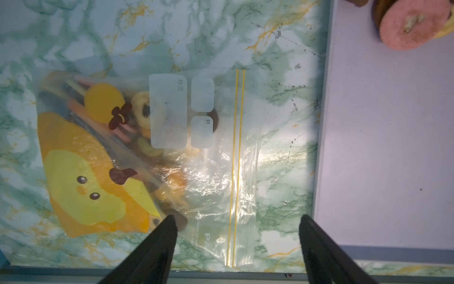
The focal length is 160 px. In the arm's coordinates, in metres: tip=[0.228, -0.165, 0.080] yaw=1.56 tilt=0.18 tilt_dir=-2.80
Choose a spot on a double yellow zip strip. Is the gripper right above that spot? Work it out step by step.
Double yellow zip strip: at (230, 263)
Where the gripper would land: (238, 163)
Offset right in the image: about -0.010 m
Offset up in the image: about -0.143 m
Image right, in the arm's axes = (cos(yaw), sin(yaw)) = (cos(1.56), sin(1.56)) = (0.011, 1.000)
Image up, in the arm's axes = (-sin(yaw), cos(yaw)) = (-1.000, 0.011)
Move = offset right * image right + offset up * image up = -0.010 * (0.011, 1.000) + (-0.143) * (-1.000, 0.011) = (0.143, -0.012) m
New position = tip + move = (0.228, -0.165) + (0.143, -0.012) = (0.371, -0.177) m
Length of the move = sqrt(0.143^2 + (-0.012)^2) = 0.144 m
Lined up (within 0.02 m)? 0.144 >= 0.02, so no
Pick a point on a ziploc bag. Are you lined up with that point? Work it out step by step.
Ziploc bag: at (166, 170)
Where the gripper would land: (238, 163)
Offset right in the image: about -0.077 m
Offset up in the image: about -0.009 m
Image right, in the arm's axes = (cos(yaw), sin(yaw)) = (cos(1.56), sin(1.56)) = (0.011, 1.000)
Image up, in the arm's axes = (-sin(yaw), cos(yaw)) = (-1.000, 0.011)
Move = offset right * image right + offset up * image up = -0.077 * (0.011, 1.000) + (-0.009) * (-1.000, 0.011) = (0.008, -0.077) m
New position = tip + move = (0.228, -0.165) + (0.008, -0.077) = (0.236, -0.242) m
Length of the move = sqrt(0.008^2 + (-0.077)^2) = 0.077 m
Lined up (within 0.02 m)? 0.077 >= 0.02, so no
